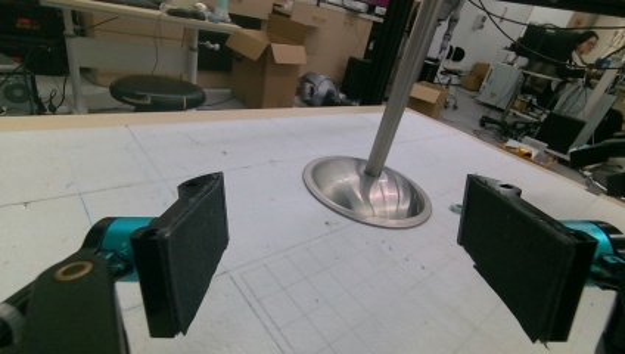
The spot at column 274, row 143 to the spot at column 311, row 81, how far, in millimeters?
Straight-line distance, the spot at column 274, row 143 to the spot at column 311, row 81: 2154 mm.
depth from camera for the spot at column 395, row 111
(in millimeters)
In camera coordinates, the spot at column 395, row 111 has a depth of 314 mm.
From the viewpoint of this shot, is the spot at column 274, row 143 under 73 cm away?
Yep.
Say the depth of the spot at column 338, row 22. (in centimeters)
From where the picture was taken, the spot at column 338, row 22 is about 279.8 cm away.
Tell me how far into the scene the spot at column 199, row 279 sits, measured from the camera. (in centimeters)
The depth of the spot at column 199, row 279 is 7.8 cm.
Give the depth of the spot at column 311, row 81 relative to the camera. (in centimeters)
The distance between the lens and the spot at column 311, row 81 is 245.8 cm.
